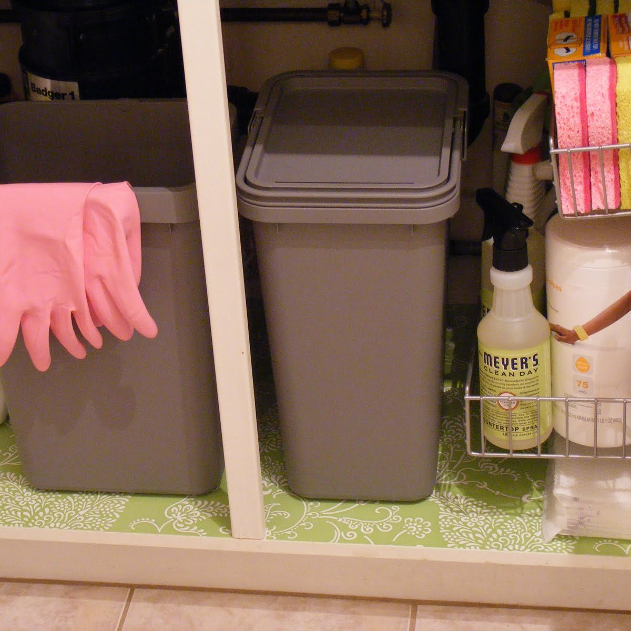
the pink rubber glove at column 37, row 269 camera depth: 150.7 cm
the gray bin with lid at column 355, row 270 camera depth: 149.8 cm
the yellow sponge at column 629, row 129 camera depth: 140.9 cm
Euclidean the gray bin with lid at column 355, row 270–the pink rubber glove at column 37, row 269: 29.3 cm
